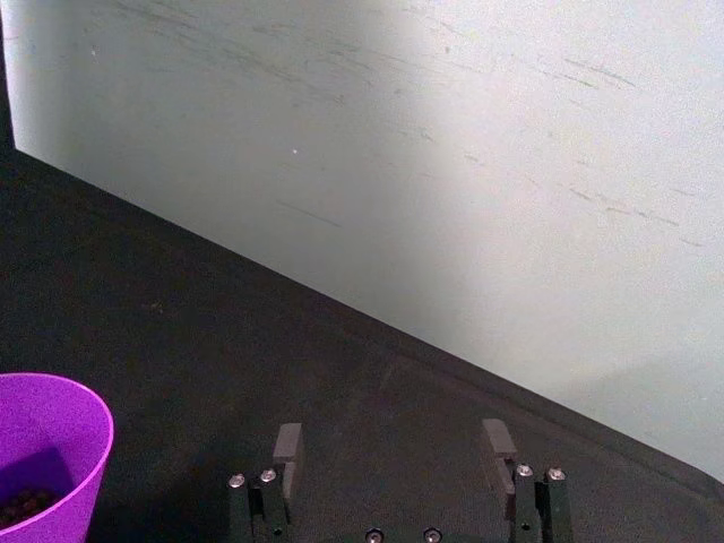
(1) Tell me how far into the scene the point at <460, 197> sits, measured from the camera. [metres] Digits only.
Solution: 0.657
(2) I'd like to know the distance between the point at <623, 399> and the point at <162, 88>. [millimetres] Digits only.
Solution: 908
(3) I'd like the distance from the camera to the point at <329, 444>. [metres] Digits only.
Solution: 0.291
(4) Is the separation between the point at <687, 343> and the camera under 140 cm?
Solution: yes
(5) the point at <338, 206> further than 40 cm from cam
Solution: yes
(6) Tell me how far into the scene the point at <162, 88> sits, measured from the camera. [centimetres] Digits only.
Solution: 74.7
